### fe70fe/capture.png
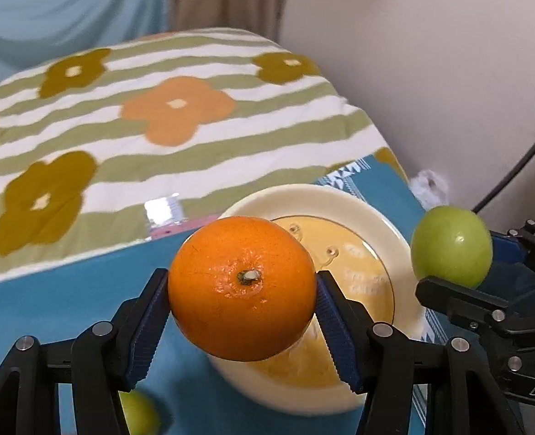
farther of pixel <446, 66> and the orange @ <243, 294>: Pixel <446, 66>.
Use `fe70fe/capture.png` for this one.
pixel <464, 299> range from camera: 11 centimetres.
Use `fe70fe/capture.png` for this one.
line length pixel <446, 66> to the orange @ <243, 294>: 82 centimetres.
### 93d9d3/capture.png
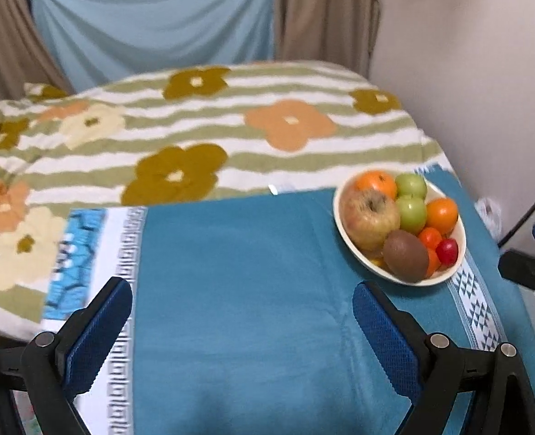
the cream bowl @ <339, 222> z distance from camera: 33 centimetres.
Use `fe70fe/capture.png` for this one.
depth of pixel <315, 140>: 63 centimetres.
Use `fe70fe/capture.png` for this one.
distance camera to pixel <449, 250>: 12 centimetres.
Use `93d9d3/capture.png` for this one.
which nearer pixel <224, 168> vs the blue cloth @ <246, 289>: The blue cloth @ <246, 289>.
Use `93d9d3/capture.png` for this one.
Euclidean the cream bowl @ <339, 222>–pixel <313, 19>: 130 centimetres.
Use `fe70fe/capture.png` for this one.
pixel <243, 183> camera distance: 55 centimetres.
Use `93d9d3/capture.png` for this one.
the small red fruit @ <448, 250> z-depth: 29 centimetres.
